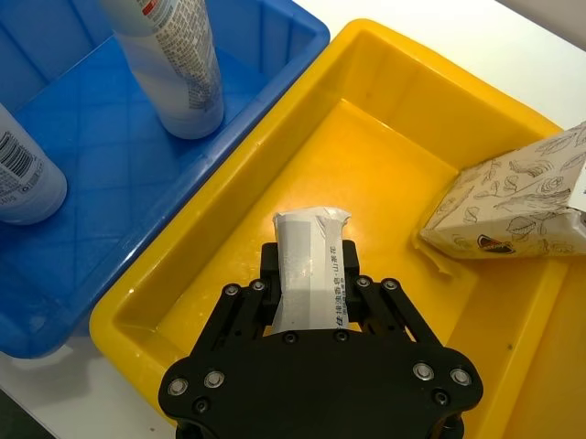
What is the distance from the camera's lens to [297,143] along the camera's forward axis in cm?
24.8

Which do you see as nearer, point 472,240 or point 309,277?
point 309,277

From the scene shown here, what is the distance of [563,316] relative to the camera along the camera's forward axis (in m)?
0.17

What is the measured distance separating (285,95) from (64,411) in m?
0.21

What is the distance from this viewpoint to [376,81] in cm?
24.9

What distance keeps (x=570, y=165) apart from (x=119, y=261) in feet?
0.69

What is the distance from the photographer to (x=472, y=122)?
23.1cm

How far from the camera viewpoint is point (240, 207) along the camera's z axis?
21.9 centimetres

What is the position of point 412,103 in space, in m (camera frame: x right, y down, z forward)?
(0.081, -0.079, 0.247)

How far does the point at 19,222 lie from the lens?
21.8 cm

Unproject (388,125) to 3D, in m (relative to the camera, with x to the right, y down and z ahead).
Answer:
(0.072, -0.071, 0.275)

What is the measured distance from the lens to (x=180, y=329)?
21.7cm

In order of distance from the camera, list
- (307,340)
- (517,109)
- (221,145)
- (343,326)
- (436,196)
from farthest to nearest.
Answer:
1. (436,196)
2. (517,109)
3. (221,145)
4. (343,326)
5. (307,340)

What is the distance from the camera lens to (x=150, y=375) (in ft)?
0.48

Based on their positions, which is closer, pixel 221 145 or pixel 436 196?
pixel 221 145

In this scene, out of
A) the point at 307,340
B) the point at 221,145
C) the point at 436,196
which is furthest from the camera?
the point at 436,196

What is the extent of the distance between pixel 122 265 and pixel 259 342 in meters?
0.08

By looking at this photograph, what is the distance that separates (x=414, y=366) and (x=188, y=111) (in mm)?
187

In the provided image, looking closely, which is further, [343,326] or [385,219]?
[385,219]

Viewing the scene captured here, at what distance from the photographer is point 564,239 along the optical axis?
0.16m

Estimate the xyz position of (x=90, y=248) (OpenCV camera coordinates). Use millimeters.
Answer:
(-130, 19, 228)

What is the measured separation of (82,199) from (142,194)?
1.54 inches

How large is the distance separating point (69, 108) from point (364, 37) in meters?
0.21
